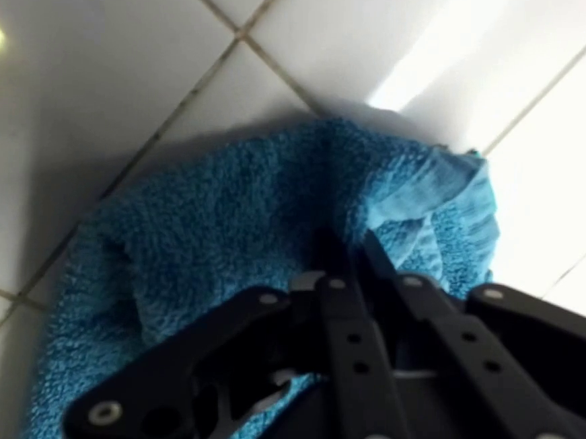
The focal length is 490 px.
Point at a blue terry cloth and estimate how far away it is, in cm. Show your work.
Position in the image: (200, 235)
Endpoints: (47, 327), (486, 170)
Size in pixels = sqrt((486 - 47)^2 + (327 - 170)^2) = 466 px
Actual size: about 15.8 cm
Distance from the camera = focal length * actual size / size in pixels = 490 * 15.8 / 466 = 16.6 cm
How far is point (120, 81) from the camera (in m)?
0.142
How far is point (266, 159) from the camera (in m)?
0.156
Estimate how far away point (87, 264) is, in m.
0.153
